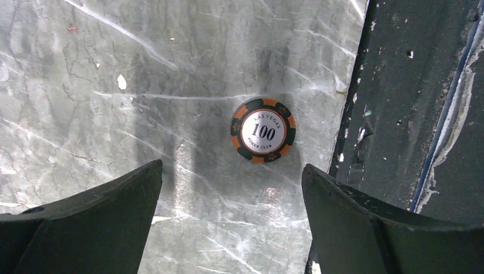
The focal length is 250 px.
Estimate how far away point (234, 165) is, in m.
0.157
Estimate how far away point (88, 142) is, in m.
0.147
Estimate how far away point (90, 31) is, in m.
0.133
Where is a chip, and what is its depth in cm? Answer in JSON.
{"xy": [262, 125], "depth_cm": 15.1}
